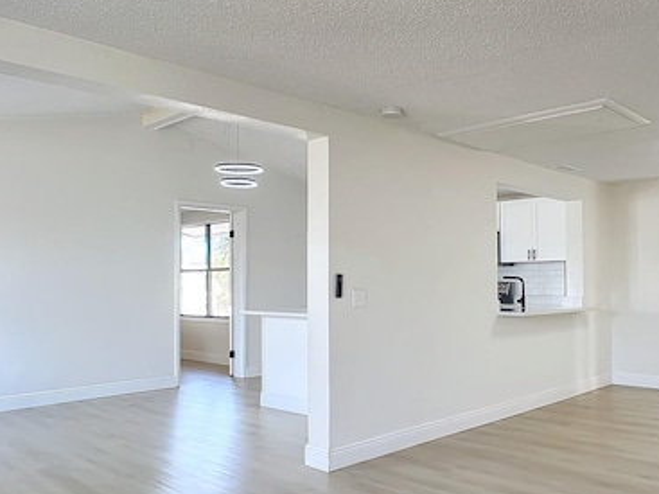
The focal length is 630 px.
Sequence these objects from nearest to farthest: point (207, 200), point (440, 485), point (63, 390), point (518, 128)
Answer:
point (440, 485)
point (518, 128)
point (63, 390)
point (207, 200)

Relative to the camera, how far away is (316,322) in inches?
162

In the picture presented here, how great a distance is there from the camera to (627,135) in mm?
4536

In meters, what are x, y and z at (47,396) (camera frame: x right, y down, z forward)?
(-2.70, 1.47, 6.55)

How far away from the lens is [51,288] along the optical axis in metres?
6.70

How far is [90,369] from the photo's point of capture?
22.5 ft

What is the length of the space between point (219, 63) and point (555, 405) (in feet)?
14.3

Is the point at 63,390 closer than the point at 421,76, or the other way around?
the point at 421,76

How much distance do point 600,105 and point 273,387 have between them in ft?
12.9

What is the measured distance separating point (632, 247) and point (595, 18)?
4803 millimetres

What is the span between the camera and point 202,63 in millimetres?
3419

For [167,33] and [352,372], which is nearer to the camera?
[167,33]

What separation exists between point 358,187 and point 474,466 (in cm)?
200

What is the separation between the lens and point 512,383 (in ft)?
17.8

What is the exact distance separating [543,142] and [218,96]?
8.49 ft

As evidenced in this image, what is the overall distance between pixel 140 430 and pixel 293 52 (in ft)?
11.6

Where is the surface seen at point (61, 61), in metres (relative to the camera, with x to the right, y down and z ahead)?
(-1.18, -0.83, 3.09)

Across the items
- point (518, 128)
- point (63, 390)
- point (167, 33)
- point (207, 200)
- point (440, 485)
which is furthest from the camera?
point (207, 200)

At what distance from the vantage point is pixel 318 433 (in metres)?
4.06

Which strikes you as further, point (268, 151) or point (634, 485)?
point (268, 151)

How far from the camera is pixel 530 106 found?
12.8 feet

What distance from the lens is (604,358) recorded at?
670cm

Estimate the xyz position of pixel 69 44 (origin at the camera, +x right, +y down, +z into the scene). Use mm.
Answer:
(-1153, -914, 3108)
